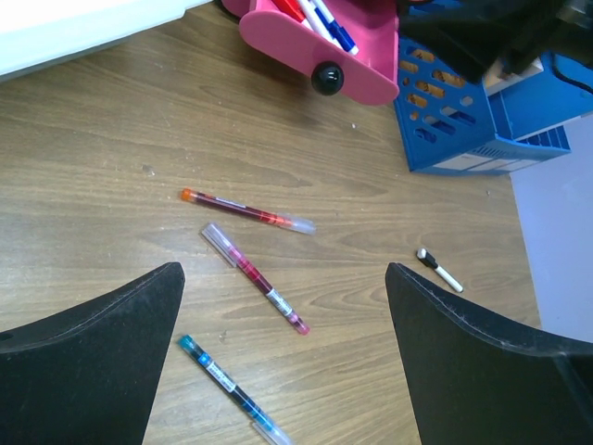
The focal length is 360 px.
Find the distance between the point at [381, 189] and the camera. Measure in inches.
It's roughly 19.1 inches from the lens.

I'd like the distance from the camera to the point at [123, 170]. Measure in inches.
It's roughly 11.3 inches from the lens.

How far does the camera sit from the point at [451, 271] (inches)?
21.6 inches or so.

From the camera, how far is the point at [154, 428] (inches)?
Close to 10.3 inches.

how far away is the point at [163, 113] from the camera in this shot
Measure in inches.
It's 12.5 inches away.

